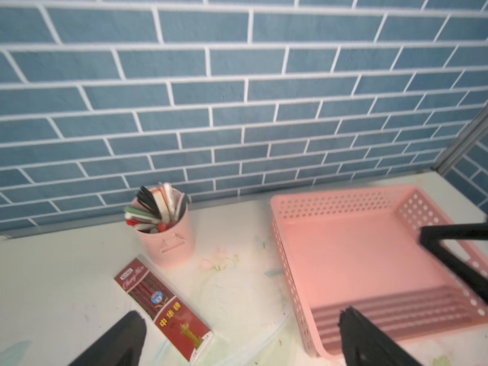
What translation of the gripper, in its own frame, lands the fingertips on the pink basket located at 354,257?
Right: 236 millimeters, down: 210 millimeters, forward: 262 millimeters
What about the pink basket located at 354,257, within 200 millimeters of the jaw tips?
No
